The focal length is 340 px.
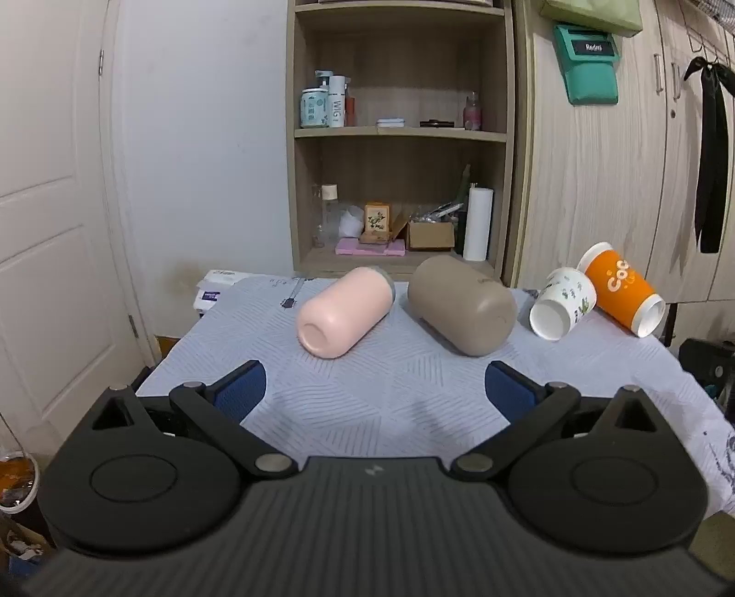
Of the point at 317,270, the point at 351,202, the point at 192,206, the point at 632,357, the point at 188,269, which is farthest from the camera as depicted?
the point at 188,269

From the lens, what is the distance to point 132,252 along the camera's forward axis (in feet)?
3.895

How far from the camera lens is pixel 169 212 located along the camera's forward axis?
3.710 feet

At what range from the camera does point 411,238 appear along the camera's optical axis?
0.858 meters

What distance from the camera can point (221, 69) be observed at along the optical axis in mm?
916

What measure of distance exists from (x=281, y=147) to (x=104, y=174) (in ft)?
2.420

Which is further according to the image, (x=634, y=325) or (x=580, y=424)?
(x=634, y=325)

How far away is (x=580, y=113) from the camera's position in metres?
0.548

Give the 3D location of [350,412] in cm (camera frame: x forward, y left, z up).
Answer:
(25.9, 1.7, -10.3)

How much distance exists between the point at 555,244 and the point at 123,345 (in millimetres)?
1566

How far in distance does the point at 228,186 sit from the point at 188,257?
34.2 cm

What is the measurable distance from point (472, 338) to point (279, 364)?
7.23 inches

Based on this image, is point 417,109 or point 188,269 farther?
point 188,269

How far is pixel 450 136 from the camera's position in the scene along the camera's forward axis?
0.669 meters

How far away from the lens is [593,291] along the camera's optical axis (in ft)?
1.171

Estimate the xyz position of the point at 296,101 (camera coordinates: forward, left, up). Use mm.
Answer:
(662, 164, 397)

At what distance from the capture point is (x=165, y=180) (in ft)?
3.536

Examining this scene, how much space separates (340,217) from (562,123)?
2.038 feet

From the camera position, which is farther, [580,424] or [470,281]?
[470,281]

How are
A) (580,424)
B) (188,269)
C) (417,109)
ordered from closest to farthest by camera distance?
(580,424) → (417,109) → (188,269)

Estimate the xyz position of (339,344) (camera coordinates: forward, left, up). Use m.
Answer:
(0.308, 0.030, -0.056)

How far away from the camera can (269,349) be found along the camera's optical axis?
0.336 metres

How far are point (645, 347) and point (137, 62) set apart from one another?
1640 millimetres
